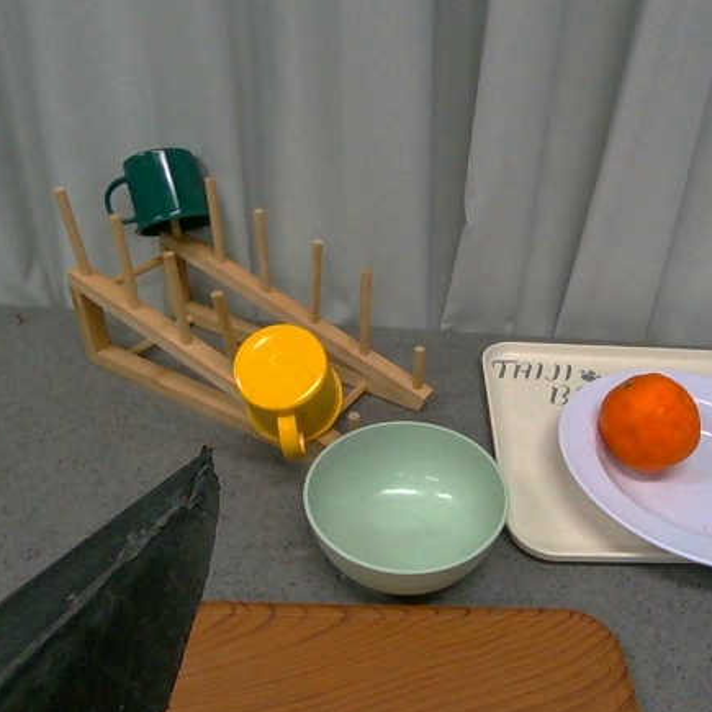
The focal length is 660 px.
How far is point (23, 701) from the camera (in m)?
0.06
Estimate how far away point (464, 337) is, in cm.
72.4
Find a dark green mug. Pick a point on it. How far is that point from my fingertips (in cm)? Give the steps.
Where the fingertips would meet: pixel (491, 480), depth: about 10.2 cm
Dark green mug: pixel (166, 189), depth: about 62.1 cm
Ahead = object depth - fingertip depth = 62.1 - 10.2 = 51.9 cm
Right of the fingertips: about -25.7 cm
Down from the fingertips: about -18.3 cm
Distance = sqrt(ahead^2 + right^2 + down^2) = sqrt(51.9^2 + (-25.7)^2 + (-18.3)^2) = 60.7 cm
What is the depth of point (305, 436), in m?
0.50
